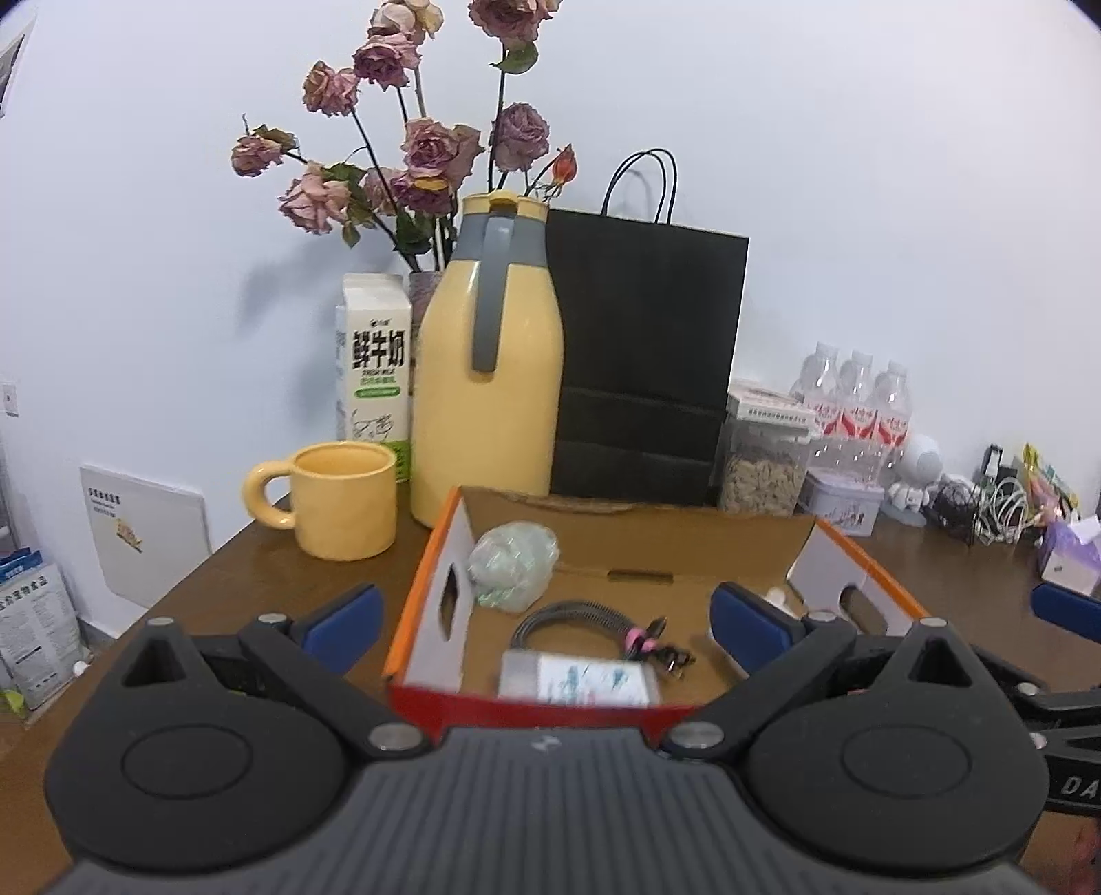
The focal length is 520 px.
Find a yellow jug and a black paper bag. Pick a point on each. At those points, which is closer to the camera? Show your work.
Yellow jug: pixel (490, 330), depth ~ 38.6 cm
Black paper bag: pixel (647, 297), depth ~ 53.8 cm
Compare the depths: 38.6 < 53.8
Answer: yellow jug
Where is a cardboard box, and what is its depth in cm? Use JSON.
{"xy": [644, 560], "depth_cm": 42.9}
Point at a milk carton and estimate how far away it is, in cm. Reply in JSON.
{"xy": [372, 318], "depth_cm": 50.0}
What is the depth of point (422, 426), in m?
0.460
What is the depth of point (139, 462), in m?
0.780
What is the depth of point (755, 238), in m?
0.600
